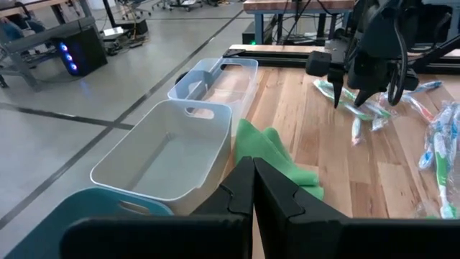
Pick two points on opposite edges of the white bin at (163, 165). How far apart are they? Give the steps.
Physical size ≈ 15.2 cm
Edges: (129, 133), (223, 168)
Size in the image = √((223 - 129)² + (168 - 133)²) = 100 px
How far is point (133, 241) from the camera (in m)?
0.035
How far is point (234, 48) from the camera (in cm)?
81.1
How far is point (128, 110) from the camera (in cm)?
228.0
